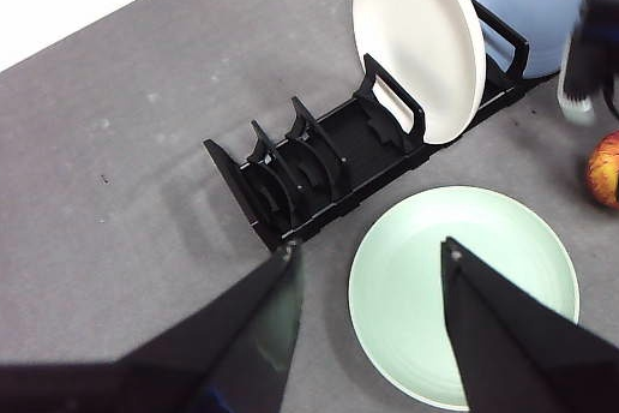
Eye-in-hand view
Tell me whether the jaws would still fall short of the plate rack near (338, 159) once pushed 19 cm along their axis.
Yes

Please report the left/right offset of the plate rack near (338, 159) from the gripper.
Left by 3.3 cm

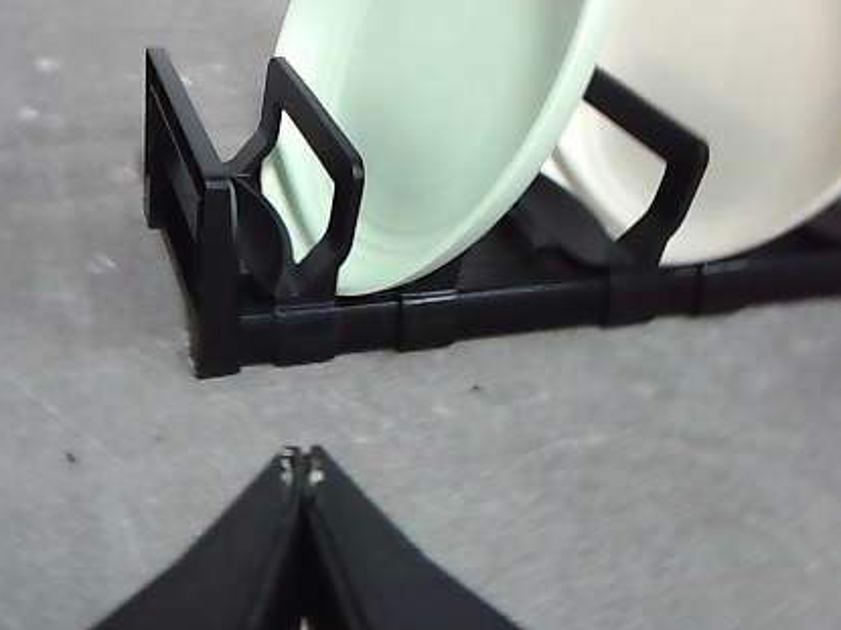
Tell me whether the jaws would still fall short of the green plate near (448, 37) once pushed 41 cm along their axis.
No

Please report the left/right offset of the green plate near (448, 37) from the gripper.
Right by 5.7 cm

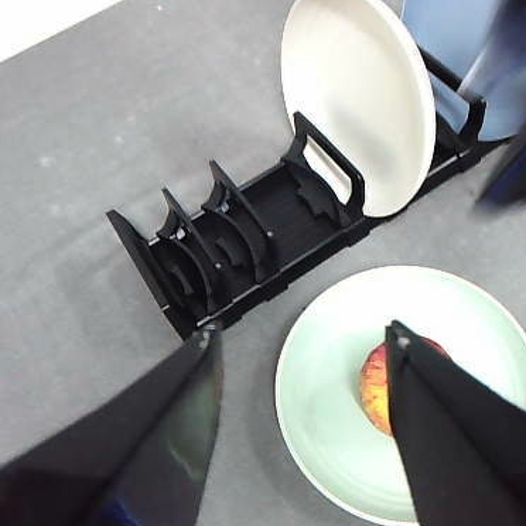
Tell me whether the jaws would still fall short of the apple once pushed 10 cm along their axis.
Yes

Please report the left/right offset of the plate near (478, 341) from the gripper.
Right by 14.1 cm

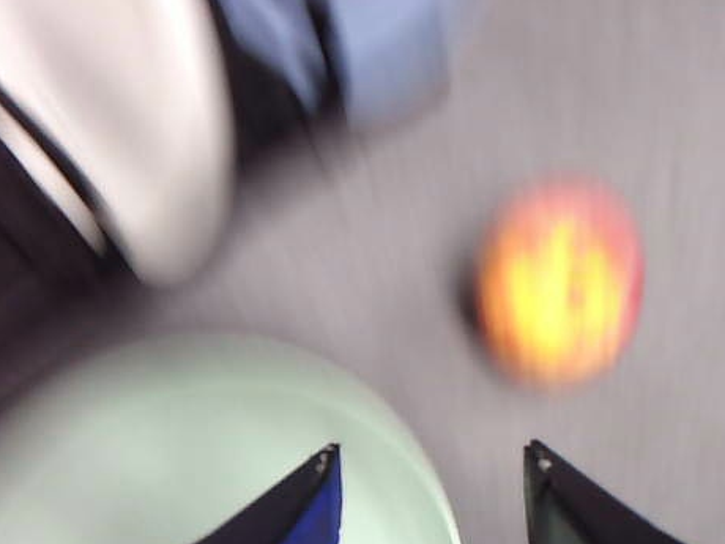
Tell me whether the jaws would still fall short of the apple near (560, 279) once pushed 11 cm along their axis.
Yes

Please report the left/right offset of the apple near (560, 279) from the gripper.
Right by 5.7 cm

